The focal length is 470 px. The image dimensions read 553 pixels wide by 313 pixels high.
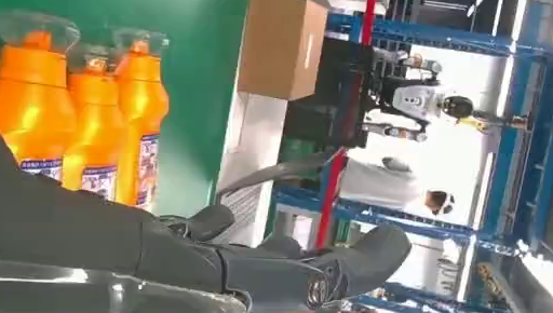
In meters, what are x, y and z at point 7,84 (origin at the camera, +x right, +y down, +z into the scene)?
(-0.204, -0.055, 0.355)

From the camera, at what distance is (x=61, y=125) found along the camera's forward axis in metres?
0.378

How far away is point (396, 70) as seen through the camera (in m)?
3.587

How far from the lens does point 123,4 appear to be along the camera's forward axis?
535mm

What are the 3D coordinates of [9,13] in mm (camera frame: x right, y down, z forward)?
(-217, -117, 375)

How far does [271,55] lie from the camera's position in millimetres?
939

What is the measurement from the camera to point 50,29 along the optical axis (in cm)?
37.0

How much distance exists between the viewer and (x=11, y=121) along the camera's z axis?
350 mm

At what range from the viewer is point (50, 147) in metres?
0.376

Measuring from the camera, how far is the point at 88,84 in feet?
1.416

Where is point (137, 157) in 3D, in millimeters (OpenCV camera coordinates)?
(-150, 0, 513)

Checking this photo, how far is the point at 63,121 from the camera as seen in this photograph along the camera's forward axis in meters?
0.380

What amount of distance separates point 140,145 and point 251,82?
18.77 inches
